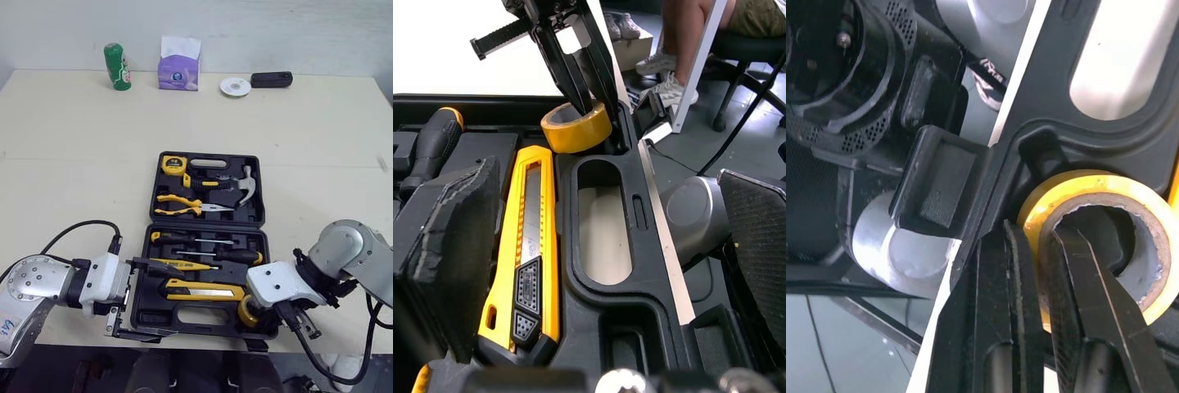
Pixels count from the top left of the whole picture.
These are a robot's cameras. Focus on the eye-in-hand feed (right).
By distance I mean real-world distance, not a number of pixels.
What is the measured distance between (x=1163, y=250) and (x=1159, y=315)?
2.0 centimetres

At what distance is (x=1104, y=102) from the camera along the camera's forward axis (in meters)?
0.12

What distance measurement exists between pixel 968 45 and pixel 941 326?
10.98 inches

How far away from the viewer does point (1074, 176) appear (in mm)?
88

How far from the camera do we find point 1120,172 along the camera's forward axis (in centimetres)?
10.0

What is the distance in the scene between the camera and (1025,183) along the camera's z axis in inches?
4.21

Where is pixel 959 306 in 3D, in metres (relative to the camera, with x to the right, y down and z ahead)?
(-0.005, 0.022, 0.066)

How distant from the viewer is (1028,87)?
104 millimetres

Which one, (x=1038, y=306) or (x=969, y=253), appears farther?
(x=969, y=253)

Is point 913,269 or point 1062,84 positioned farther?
point 913,269

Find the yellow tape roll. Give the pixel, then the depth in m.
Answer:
(1114,186), 0.084 m

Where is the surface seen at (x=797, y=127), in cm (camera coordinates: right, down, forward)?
(-12.8, -4.8, 23.1)

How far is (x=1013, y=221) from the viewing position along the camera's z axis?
108mm

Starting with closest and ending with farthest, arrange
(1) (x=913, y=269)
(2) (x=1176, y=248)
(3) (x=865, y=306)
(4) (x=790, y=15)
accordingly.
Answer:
(2) (x=1176, y=248) → (4) (x=790, y=15) → (1) (x=913, y=269) → (3) (x=865, y=306)

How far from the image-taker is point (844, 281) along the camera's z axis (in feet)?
1.78

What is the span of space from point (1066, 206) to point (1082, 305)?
33 millimetres

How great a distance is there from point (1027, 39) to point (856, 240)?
0.23 m

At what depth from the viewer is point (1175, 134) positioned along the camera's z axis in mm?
95
